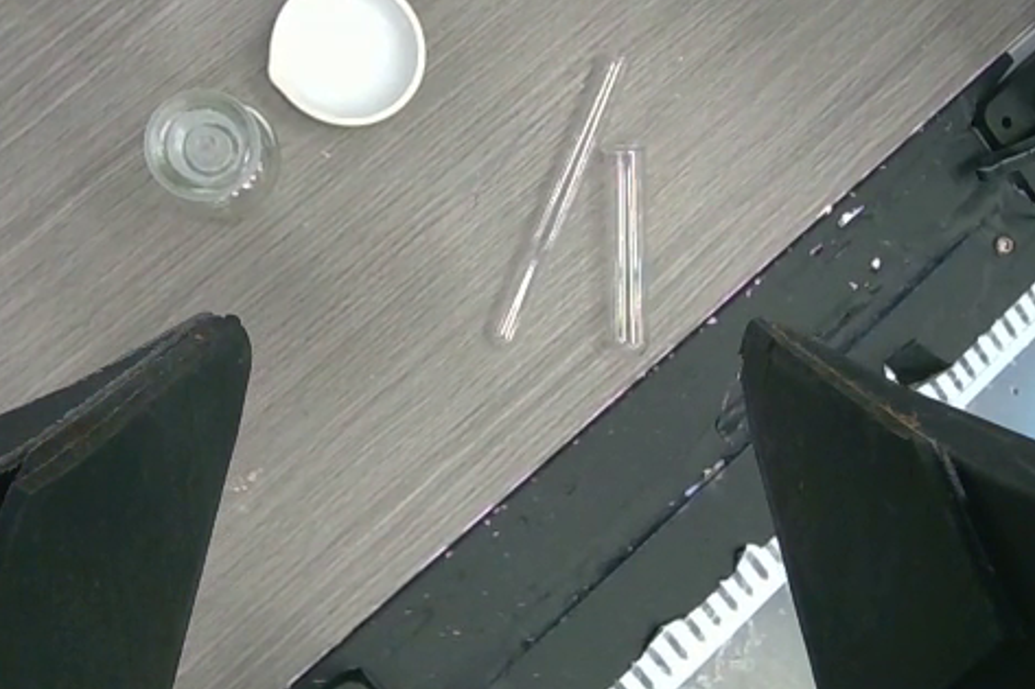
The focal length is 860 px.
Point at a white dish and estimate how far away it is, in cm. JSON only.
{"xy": [346, 60], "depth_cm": 37.2}
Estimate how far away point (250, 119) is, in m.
0.294
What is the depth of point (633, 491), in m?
0.411
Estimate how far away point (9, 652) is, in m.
0.078
